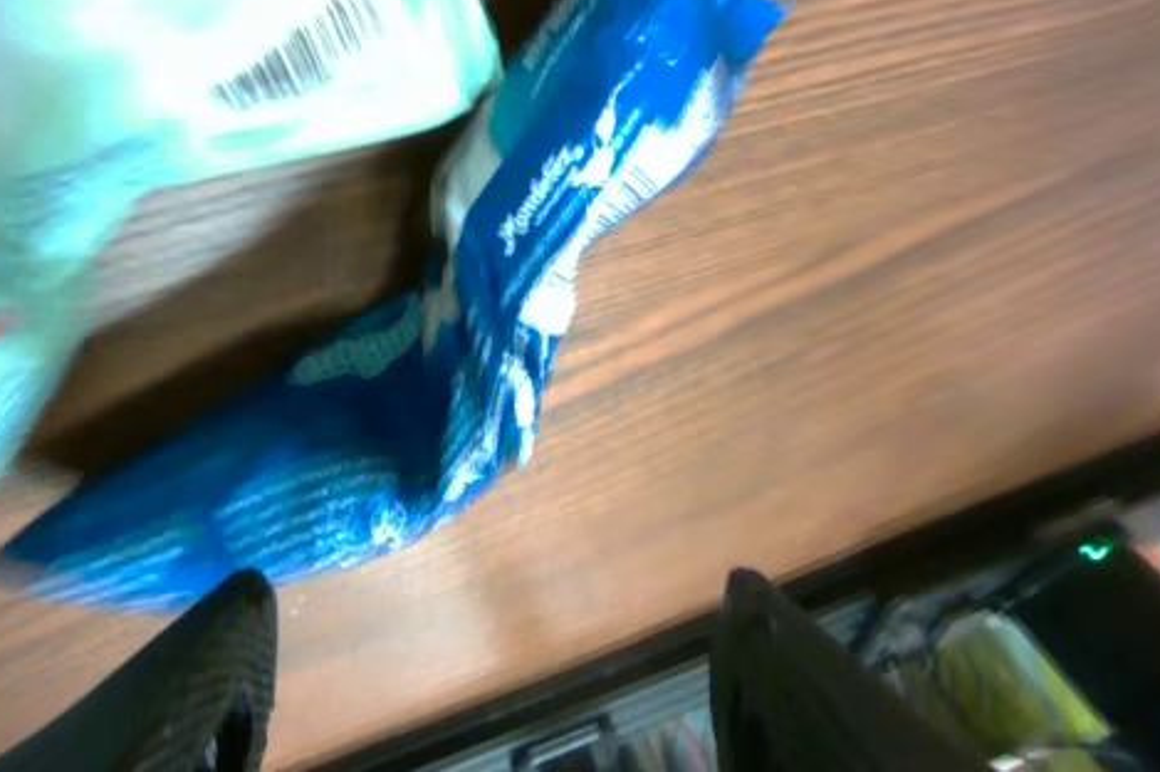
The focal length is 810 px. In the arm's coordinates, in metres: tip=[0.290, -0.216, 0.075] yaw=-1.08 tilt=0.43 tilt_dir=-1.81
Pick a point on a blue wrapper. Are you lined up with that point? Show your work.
Blue wrapper: pixel (349, 454)
Spot straight below the gripper: (340, 227)
Gap right in the image ~ -0.008 m
Gap up in the image ~ -0.025 m
Image right, in the arm's axes = (cos(yaw), sin(yaw)) = (cos(-1.08), sin(-1.08)) = (0.471, -0.882)
Image up, in the arm's axes = (-sin(yaw), cos(yaw)) = (0.882, 0.471)
Move = gap right * image right + gap up * image up = -0.008 * (0.471, -0.882) + (-0.025) * (0.882, 0.471) = (-0.026, -0.005) m
Target = tip + move = (0.290, -0.216) + (-0.026, -0.005) = (0.264, -0.221) m
Length of the move = sqrt((-0.026)**2 + (-0.005)**2) = 0.026 m
Lined up (within 0.02 m)? 0.026 >= 0.02, so no
